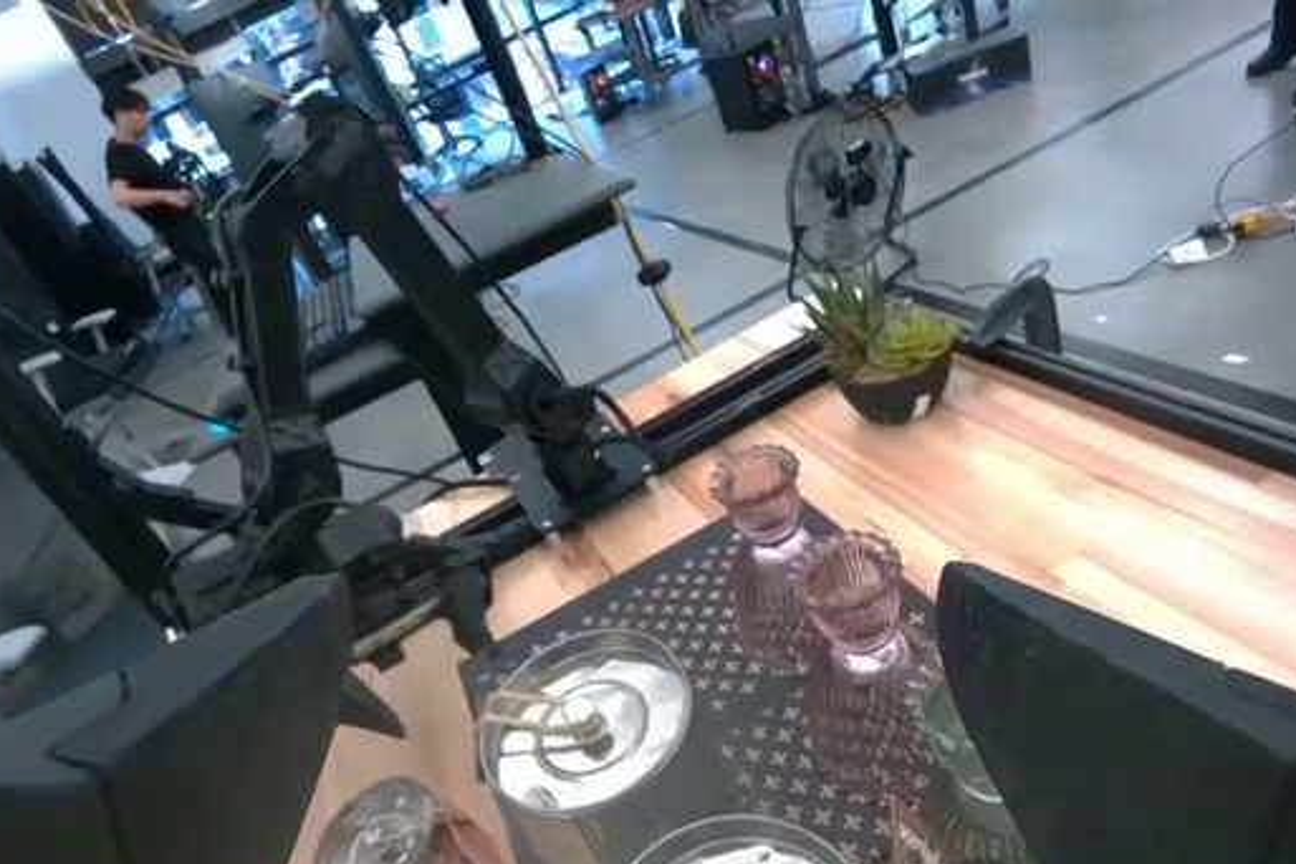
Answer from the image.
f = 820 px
Q1. With the gripper opened to 2.6 inches, will the small potted plant at pixel (888, 342) fit between the fingers? (Y/N)
A1. N

Q2. Let me know the depth of the small potted plant at pixel (888, 342).
A2. 27.4 inches

